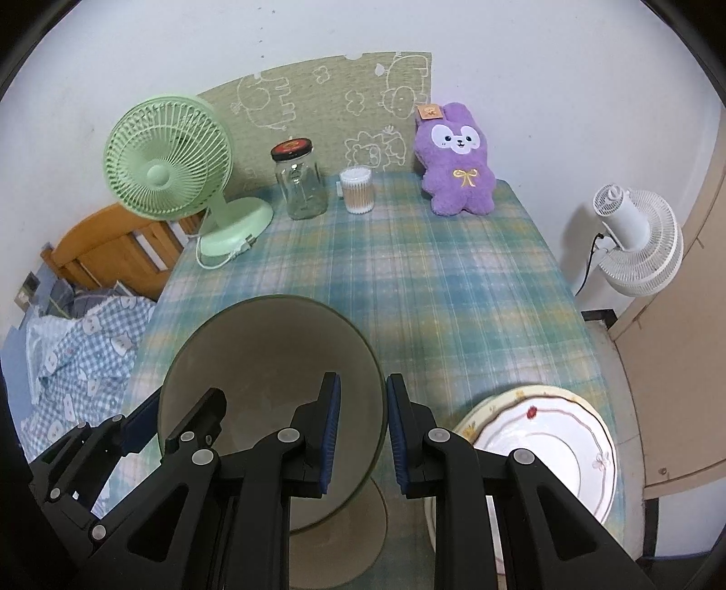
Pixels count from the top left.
Determine whether the bowl at pixel (272, 363) is positioned at a distance of less than 11 centimetres from the camera. No
I want the depth gap: how far behind the surface at (504, 390) is the surface at (470, 256)? Tell me briefly. It's 12.1 centimetres farther away.
How far into the scene is the surface at (365, 226), counting from the camera? Tell me briefly. Roughly 46.3 centimetres from the viewpoint.
how far away is the surface at (365, 226) from the bowl at pixel (272, 363)
Tell me briefly. 35.1 centimetres
Which one's nearer, the surface at (307, 351) or the surface at (461, 390)? Tell me briefly. I'd say the surface at (307, 351).
how far away is the surface at (491, 339) from the camera in this shot
Tell me briefly. About 31.8 centimetres from the camera.
